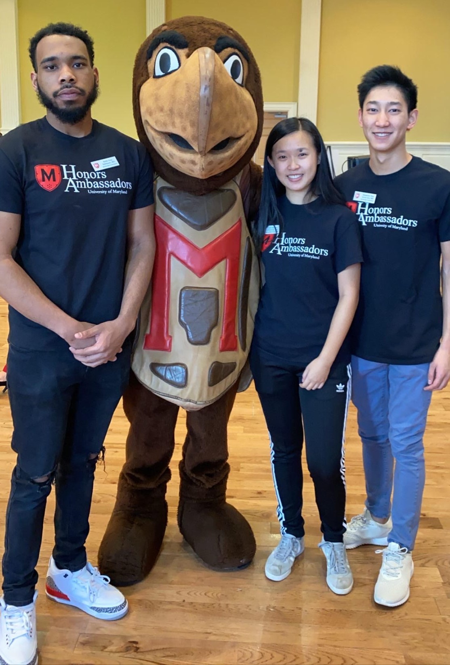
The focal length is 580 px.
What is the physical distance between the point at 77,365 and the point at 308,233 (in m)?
0.64

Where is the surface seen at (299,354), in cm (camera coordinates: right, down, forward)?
(19, 5, 148)

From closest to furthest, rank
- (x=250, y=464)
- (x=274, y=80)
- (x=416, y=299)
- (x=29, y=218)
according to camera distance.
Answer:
(x=29, y=218) → (x=416, y=299) → (x=250, y=464) → (x=274, y=80)

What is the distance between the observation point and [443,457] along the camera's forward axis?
2.43 meters

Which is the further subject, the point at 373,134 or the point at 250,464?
the point at 250,464

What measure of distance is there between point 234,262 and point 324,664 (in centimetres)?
100

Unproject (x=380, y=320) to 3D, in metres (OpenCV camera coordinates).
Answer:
(0.40, -0.03, 1.51)

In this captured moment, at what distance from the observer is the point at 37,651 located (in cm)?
140

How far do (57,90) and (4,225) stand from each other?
32 centimetres

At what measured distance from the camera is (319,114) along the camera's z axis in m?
6.61

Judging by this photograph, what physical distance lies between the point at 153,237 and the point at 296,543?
0.99 metres

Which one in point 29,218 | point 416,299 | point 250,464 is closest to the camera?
point 29,218

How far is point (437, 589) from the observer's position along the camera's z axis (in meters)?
1.64

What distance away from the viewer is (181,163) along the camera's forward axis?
1441mm

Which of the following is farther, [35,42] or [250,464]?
[250,464]

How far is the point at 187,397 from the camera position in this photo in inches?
60.6

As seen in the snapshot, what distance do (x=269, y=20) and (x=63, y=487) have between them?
6274mm

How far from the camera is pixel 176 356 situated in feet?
5.05

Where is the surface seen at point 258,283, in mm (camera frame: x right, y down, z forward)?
(92, -135, 1617)

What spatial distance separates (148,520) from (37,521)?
0.47 metres

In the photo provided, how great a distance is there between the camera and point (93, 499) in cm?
210

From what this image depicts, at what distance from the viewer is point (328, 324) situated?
4.84 feet

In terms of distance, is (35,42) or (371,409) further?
(371,409)
